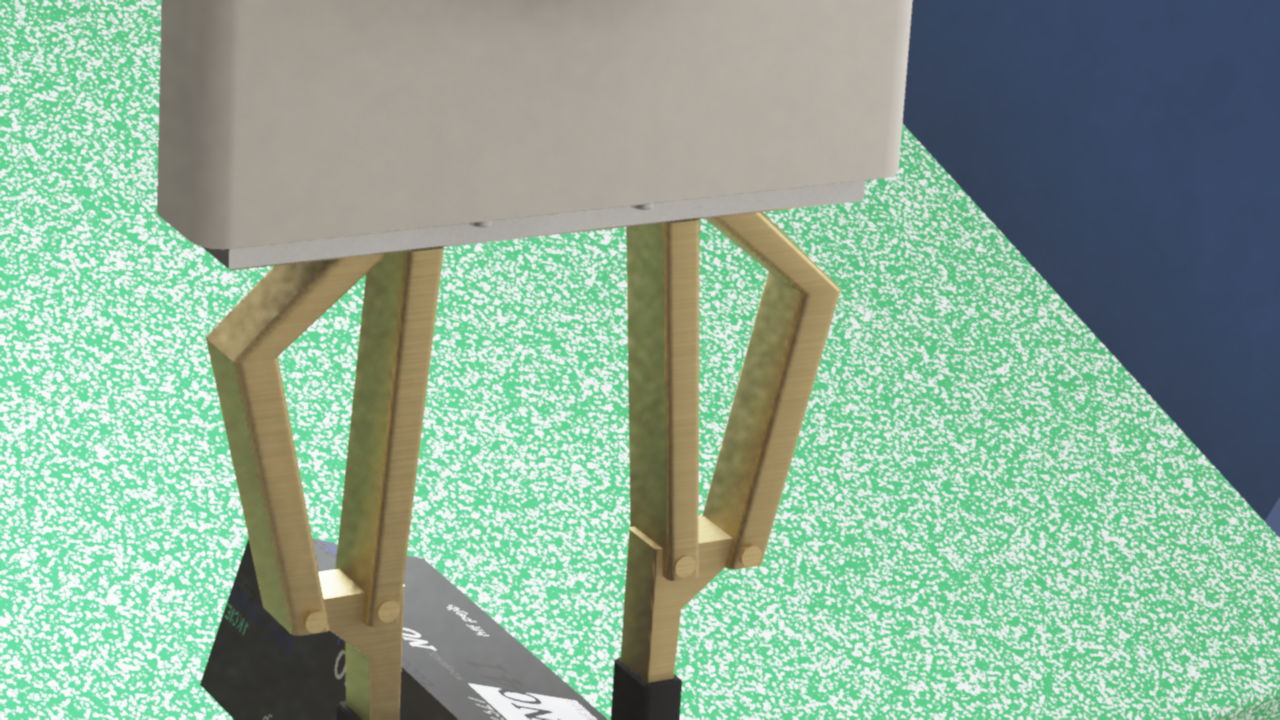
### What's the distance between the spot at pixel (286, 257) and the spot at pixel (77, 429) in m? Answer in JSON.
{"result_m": 0.531}

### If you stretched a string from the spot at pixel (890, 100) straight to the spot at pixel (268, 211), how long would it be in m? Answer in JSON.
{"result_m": 0.130}

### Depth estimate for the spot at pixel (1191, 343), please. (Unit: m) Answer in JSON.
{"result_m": 1.882}

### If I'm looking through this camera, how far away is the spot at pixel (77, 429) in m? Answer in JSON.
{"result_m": 1.331}

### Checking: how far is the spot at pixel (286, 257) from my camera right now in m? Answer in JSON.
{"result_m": 0.812}

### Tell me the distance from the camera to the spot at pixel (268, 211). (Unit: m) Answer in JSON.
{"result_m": 0.802}

